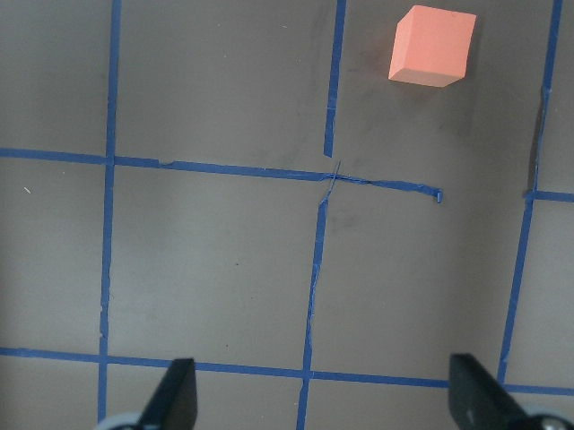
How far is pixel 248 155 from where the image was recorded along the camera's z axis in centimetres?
47.1

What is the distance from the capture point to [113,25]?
0.45 metres

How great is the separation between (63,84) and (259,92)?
0.713 ft

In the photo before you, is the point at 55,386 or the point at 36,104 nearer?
the point at 36,104

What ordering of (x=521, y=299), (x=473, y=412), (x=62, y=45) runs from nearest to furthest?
(x=473, y=412)
(x=62, y=45)
(x=521, y=299)

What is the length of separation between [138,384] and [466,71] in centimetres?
53.0

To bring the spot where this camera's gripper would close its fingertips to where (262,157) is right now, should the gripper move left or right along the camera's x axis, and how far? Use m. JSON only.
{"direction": "left", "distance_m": 0.041}

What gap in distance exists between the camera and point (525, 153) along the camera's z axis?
1.548 ft

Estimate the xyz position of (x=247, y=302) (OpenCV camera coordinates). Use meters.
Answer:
(-0.049, 0.102, 0.493)

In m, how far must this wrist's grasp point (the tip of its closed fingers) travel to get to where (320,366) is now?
0.37

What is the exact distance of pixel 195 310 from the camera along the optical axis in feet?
1.62

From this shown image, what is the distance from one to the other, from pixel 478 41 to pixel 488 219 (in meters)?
0.20

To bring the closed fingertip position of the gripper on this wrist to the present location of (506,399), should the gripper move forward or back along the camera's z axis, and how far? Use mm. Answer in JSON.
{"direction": "back", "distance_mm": 47}

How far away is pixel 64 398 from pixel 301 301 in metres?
0.32

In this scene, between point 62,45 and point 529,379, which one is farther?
point 529,379

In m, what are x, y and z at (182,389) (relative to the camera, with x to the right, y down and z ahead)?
(-0.032, 0.053, 0.128)

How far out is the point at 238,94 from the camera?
462 mm

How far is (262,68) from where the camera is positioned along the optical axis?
458 millimetres

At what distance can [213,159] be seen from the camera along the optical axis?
0.47 meters

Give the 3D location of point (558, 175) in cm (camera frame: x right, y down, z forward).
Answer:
(30.9, -4.8, 47.5)

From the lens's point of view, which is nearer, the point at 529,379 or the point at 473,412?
the point at 473,412

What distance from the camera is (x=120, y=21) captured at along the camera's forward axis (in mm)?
450

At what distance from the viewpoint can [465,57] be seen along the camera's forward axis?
40.1 centimetres

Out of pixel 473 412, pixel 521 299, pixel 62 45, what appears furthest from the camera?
pixel 521 299

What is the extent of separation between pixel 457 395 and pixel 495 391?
23 mm

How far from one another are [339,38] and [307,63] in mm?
44

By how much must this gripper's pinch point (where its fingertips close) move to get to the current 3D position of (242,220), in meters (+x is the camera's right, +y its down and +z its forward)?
(-0.065, -0.053, 0.320)
